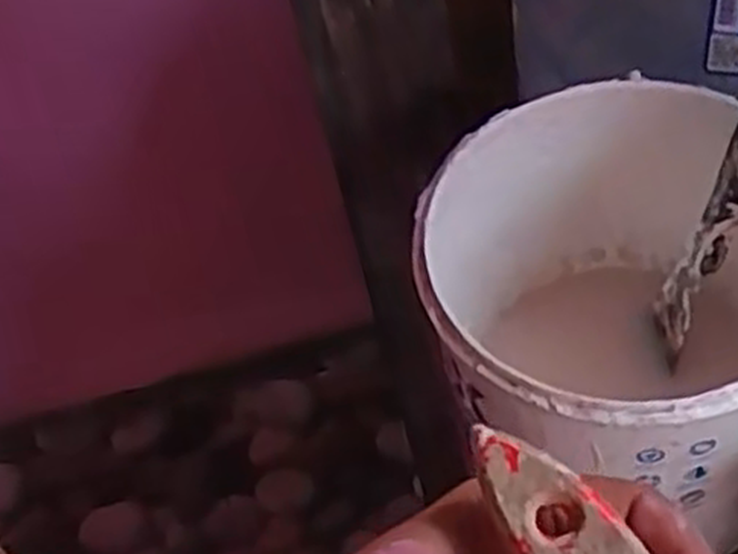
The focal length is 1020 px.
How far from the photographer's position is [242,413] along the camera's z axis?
1444mm

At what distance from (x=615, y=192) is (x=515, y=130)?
86mm

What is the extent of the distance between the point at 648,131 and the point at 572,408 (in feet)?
0.557

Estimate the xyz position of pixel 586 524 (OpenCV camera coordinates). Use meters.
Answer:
(0.053, 0.061, 0.245)

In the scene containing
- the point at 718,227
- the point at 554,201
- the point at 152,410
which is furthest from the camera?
the point at 152,410

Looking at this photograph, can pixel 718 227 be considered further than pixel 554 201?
No

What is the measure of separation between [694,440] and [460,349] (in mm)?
99

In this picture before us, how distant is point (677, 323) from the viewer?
20.47 inches

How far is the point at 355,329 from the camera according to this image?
1388 mm

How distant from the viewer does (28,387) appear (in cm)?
140.4

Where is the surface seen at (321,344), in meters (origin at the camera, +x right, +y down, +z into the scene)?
(-0.060, 0.092, 1.400)

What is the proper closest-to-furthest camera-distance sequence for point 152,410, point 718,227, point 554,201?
point 718,227 → point 554,201 → point 152,410

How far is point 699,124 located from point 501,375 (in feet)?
0.579

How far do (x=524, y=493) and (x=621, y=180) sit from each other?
0.968ft

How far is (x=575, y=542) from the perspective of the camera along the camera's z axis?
9.58 inches

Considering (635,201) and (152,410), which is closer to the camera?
(635,201)

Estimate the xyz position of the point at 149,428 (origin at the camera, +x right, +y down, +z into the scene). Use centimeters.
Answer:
(-29.3, 20.8, 144.8)

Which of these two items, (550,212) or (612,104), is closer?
(612,104)

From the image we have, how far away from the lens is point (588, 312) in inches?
23.18

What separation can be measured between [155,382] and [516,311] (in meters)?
0.915

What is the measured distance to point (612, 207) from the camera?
529 millimetres

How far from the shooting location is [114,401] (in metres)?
1.419

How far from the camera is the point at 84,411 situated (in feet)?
4.672
